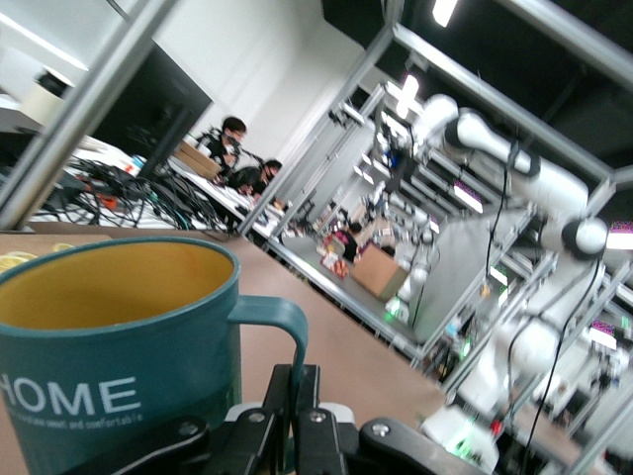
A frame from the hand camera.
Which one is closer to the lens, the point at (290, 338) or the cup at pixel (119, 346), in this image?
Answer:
Between the point at (290, 338) and the cup at pixel (119, 346), the one more in the foreground is the cup at pixel (119, 346).
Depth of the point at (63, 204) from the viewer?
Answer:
The estimated depth of the point at (63, 204) from the camera is 31.3 inches.
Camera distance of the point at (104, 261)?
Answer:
The z-distance from the camera to the point at (104, 261) is 6.0 inches.
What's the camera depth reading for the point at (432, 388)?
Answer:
The point at (432, 388) sits 61.9 inches from the camera.
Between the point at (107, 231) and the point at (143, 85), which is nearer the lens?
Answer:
In this photo, of the point at (143, 85) and the point at (107, 231), the one closer to the camera is the point at (107, 231).
